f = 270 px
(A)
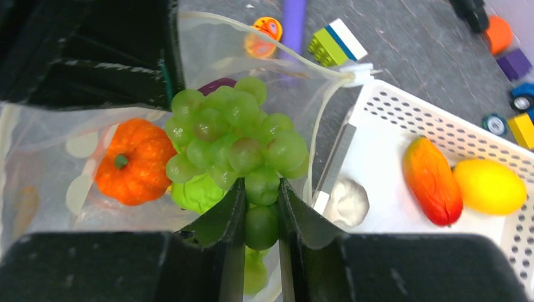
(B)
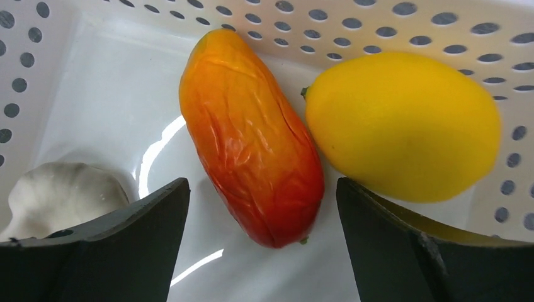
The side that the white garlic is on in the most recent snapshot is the left.
